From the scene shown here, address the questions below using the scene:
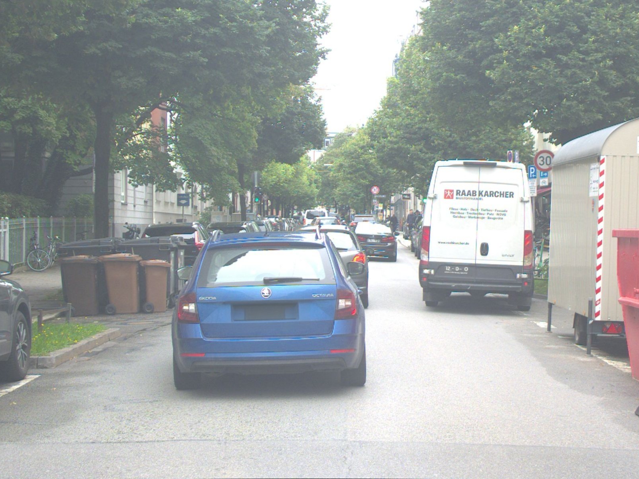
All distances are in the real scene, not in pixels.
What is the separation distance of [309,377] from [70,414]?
199 centimetres

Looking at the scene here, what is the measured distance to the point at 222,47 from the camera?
83.2ft

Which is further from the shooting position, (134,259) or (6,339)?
(134,259)

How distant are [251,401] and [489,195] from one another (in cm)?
1270

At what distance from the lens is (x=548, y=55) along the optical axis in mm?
28108

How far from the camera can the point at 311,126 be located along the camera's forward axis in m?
67.6

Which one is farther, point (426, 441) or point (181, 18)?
point (181, 18)

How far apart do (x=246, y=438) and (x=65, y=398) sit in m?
3.25

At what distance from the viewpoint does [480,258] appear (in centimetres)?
2366

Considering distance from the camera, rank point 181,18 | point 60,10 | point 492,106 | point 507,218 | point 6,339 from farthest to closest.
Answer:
1. point 492,106
2. point 181,18
3. point 507,218
4. point 60,10
5. point 6,339

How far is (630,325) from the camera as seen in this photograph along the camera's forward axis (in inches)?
638

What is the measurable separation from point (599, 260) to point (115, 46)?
444 inches

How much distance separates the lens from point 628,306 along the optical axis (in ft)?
53.2

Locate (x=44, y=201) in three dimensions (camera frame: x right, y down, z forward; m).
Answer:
(-8.51, -1.18, 42.22)

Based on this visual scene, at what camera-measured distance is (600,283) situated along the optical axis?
1687 centimetres

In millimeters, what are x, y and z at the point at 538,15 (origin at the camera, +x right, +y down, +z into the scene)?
(4635, -4714, 28995)

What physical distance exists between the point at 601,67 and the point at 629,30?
95 centimetres

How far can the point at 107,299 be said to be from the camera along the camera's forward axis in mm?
24166

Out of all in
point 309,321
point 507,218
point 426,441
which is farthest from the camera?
point 507,218

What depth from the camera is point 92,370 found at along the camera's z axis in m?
14.5

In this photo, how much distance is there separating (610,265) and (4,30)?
8702 mm

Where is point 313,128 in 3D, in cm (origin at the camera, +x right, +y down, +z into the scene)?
(-29, -544, 6744)

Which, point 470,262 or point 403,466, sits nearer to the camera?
point 403,466
